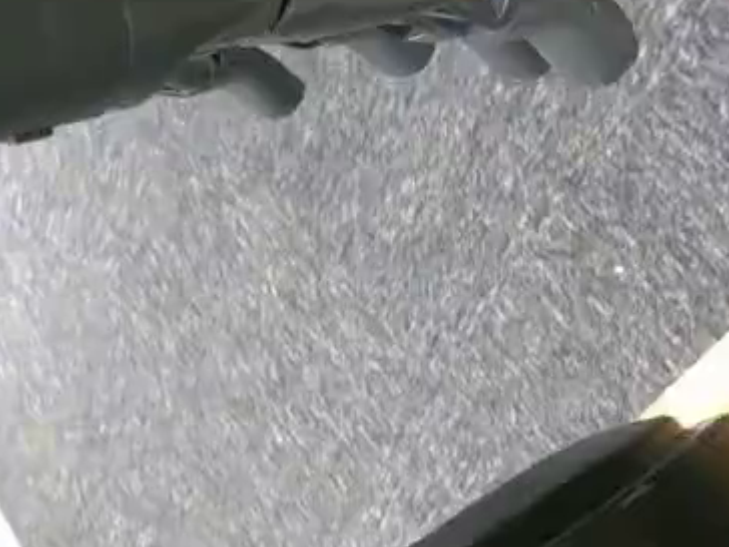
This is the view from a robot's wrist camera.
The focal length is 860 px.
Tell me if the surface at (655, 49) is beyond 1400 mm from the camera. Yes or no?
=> No.
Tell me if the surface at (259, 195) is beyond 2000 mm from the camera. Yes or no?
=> No.
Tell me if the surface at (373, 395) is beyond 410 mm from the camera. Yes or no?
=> Yes.
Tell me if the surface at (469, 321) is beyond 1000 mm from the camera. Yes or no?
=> No.
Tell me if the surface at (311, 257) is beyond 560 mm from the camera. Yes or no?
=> Yes.
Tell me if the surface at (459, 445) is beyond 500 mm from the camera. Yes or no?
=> Yes.
